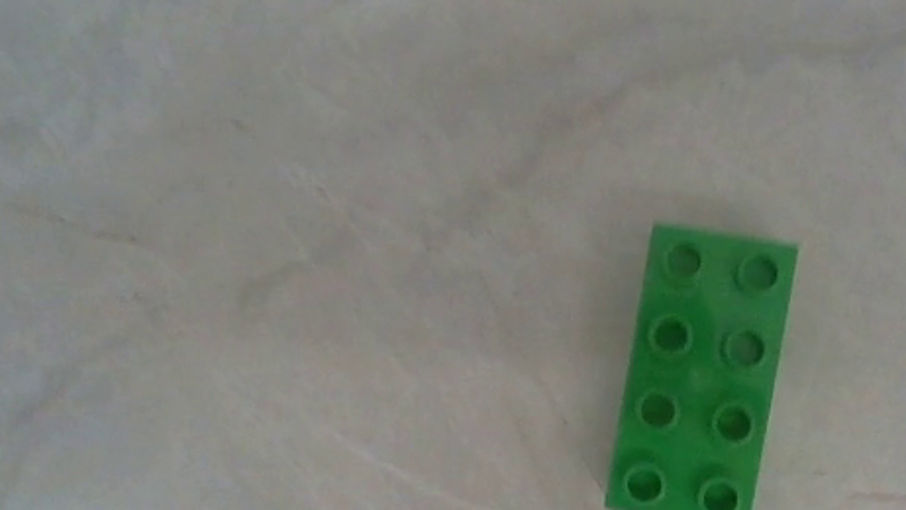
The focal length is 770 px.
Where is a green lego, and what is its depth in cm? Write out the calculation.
Pixel: (716, 289)
Endpoints: (630, 365), (771, 390)
Apparent span = √((771 − 630)² + (390 − 365)²) = 143 px
Real span ≈ 3.1 cm
Depth = focal length × real span / apparent span = 770 × 3.1 / 143 = 16.7 cm
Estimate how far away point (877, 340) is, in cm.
18.0
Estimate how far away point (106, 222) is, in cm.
19.8
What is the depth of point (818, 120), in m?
0.181
